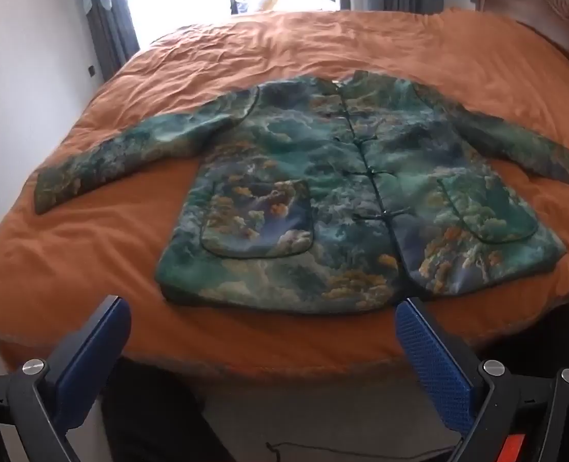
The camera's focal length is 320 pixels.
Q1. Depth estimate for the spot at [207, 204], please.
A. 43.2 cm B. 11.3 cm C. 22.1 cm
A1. A

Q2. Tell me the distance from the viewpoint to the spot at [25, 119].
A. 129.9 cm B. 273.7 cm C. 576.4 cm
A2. A

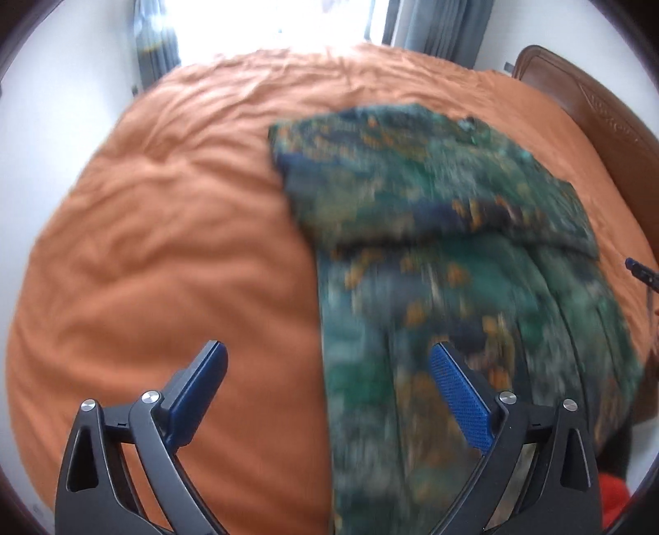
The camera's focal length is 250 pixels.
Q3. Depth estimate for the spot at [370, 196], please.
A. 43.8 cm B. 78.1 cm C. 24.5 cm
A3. C

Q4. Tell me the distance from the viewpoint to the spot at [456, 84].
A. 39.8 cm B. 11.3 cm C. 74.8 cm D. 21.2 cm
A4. C

